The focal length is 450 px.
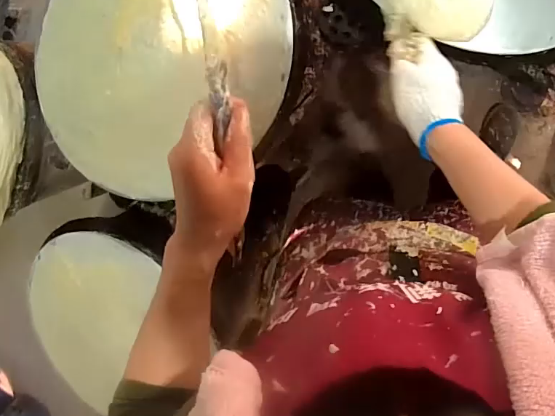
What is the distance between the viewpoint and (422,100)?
0.405 m

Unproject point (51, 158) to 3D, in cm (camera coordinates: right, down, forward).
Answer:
(-44.1, -9.4, 78.5)

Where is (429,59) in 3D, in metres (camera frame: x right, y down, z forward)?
(0.152, -0.154, 0.424)

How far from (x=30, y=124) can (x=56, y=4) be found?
240mm

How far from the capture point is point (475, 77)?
3.704 feet

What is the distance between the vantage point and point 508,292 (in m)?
0.261

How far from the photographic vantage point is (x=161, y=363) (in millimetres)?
358

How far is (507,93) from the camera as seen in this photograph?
114.6cm

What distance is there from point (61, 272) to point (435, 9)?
65.9 cm

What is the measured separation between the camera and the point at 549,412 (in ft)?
0.520

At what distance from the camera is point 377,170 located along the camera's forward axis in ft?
4.074

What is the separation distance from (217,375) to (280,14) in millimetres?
400

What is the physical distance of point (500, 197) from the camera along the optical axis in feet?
1.180

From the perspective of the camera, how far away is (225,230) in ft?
1.102

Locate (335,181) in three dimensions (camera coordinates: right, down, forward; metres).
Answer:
(0.169, -0.079, 1.310)
